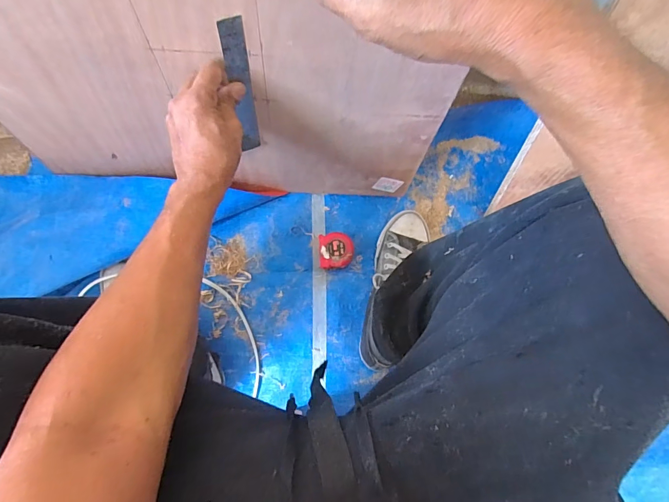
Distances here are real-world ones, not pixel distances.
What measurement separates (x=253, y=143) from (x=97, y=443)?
420 mm

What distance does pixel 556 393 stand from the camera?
0.264 metres

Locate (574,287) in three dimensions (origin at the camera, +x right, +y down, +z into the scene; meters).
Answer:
(0.165, 0.025, 0.264)

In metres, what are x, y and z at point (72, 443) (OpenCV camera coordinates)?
(-0.145, 0.106, 0.212)

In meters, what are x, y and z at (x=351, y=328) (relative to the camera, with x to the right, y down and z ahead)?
(0.031, 0.140, 0.688)

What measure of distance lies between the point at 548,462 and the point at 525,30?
288 mm

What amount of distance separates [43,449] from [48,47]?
408 millimetres

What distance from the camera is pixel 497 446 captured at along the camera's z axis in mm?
271

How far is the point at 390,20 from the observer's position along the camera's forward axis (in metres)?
0.205

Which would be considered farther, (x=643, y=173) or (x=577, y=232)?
(x=577, y=232)

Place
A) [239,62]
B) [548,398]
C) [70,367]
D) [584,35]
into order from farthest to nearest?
[239,62] → [548,398] → [70,367] → [584,35]

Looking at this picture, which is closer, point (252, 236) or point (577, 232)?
point (577, 232)

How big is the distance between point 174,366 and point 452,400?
20.3cm

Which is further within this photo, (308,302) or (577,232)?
(308,302)

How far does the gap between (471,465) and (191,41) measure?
1.518ft

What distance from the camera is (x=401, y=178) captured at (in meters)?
0.657

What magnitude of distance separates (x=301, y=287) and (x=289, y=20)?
422 millimetres

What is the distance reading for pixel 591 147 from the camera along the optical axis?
0.200 meters

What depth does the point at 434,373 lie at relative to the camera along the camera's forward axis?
302 mm

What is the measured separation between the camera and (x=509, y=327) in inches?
11.26

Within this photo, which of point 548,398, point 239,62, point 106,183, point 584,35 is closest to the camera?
point 584,35

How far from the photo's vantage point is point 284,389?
65.0 centimetres

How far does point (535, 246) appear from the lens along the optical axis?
11.94 inches
